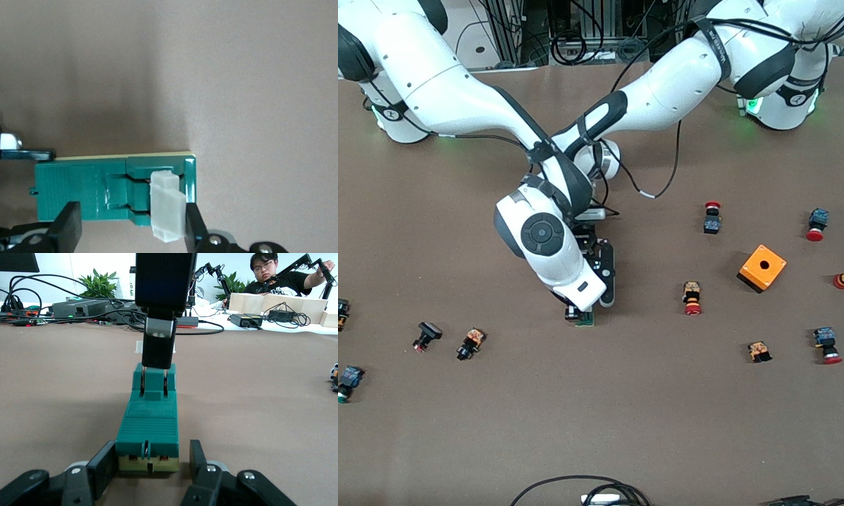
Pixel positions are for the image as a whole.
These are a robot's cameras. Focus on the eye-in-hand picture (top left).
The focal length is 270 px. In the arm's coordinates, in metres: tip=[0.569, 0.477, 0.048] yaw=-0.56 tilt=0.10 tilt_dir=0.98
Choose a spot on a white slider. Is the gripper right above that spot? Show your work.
White slider: pixel (167, 207)
Going straight down, the gripper lands at: (130, 211)
Offset right in the picture ≈ 0.022 m
Offset up in the picture ≈ 0.012 m
Picture right, in the arm's axes = (cos(yaw), sin(yaw)) = (cos(-0.56), sin(-0.56)) = (0.847, -0.531)
Picture up, in the arm's axes = (-sin(yaw), cos(yaw)) = (0.531, 0.847)
Move = offset right × picture right + offset up × picture up = 0.022 × (0.847, -0.531) + 0.012 × (0.531, 0.847) = (0.025, -0.002) m
Goal = tip + move = (0.569, 0.477) + (0.025, -0.002) = (0.594, 0.475) m
Length of the move = √(0.025² + (-0.002)²) = 0.025 m
Lined up (within 0.02 m)? 0.025 ≥ 0.02, so no
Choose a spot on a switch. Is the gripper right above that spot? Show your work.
Switch: pixel (80, 188)
Going straight down, the gripper lands at: (130, 211)
Offset right in the picture ≈ -0.037 m
Offset up in the picture ≈ 0.014 m
Picture right, in the arm's axes = (cos(yaw), sin(yaw)) = (cos(-0.56), sin(-0.56)) = (0.847, -0.531)
Picture up, in the arm's axes = (-sin(yaw), cos(yaw)) = (0.531, 0.847)
Move = offset right × picture right + offset up × picture up = -0.037 × (0.847, -0.531) + 0.014 × (0.531, 0.847) = (-0.024, 0.032) m
Goal = tip + move = (0.569, 0.477) + (-0.024, 0.032) = (0.545, 0.509) m
Length of the move = √((-0.024)² + 0.032²) = 0.040 m
Lined up (within 0.02 m)? 0.040 ≥ 0.02, so no
